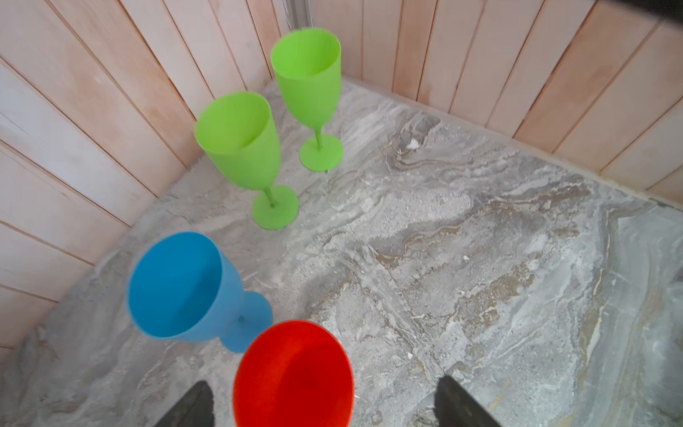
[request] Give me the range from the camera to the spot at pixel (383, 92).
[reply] ~62.2 cm
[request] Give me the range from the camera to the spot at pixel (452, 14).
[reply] ~45.5 cm
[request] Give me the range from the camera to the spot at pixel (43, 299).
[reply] ~38.7 cm
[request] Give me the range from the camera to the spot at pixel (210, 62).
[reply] ~48.2 cm
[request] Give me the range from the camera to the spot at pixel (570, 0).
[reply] ~37.9 cm
